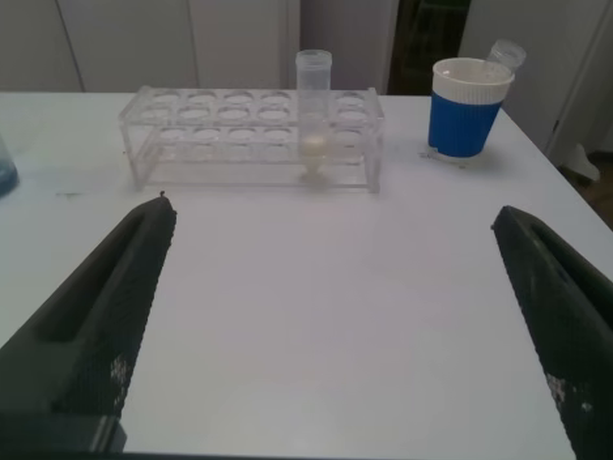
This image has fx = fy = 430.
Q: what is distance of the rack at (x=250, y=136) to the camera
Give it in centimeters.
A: about 39.1 cm
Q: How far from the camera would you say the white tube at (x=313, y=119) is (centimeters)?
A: about 38.2 cm
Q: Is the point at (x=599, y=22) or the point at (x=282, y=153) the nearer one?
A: the point at (x=282, y=153)
